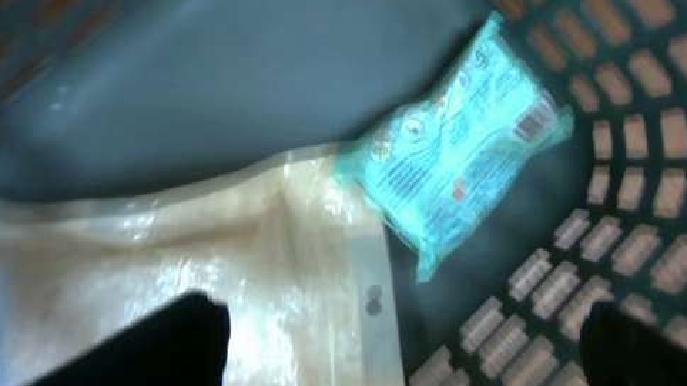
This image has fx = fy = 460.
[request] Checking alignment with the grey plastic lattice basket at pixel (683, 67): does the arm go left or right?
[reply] For the grey plastic lattice basket at pixel (683, 67), it's right.
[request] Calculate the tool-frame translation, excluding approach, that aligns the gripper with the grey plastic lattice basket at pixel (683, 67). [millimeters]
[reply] The in-plane displacement from the gripper axis to the grey plastic lattice basket at pixel (683, 67) amounts to 114 millimeters right and 23 millimeters up.
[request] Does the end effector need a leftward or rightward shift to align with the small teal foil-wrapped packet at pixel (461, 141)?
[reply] From what I can see, right.
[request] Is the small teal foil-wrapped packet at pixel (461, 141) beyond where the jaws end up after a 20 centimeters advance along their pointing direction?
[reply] no
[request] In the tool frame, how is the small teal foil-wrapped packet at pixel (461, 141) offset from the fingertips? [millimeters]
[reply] Measured from the fingertips in the tool frame, the small teal foil-wrapped packet at pixel (461, 141) lies 31 millimeters right, 23 millimeters down and 139 millimeters forward.
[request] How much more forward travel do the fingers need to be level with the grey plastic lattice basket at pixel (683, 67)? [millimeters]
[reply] About 110 millimeters.
